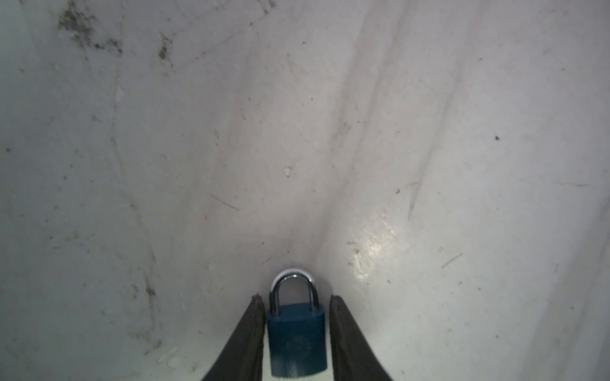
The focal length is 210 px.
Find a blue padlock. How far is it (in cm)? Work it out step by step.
Pixel: (295, 322)
Opposite edges: (267, 324), (324, 321)
Size in the image = √((324 − 267)² + (324 − 321)²) = 57 px
Real size ≈ 2.4 cm
Depth = focal length × real size ÷ size in the image = 210 × 2.4 ÷ 57 = 8.8 cm
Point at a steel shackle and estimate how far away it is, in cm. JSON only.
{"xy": [291, 273], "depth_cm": 9.7}
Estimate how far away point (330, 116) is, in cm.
9.2
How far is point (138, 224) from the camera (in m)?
0.094
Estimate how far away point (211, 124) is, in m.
0.092
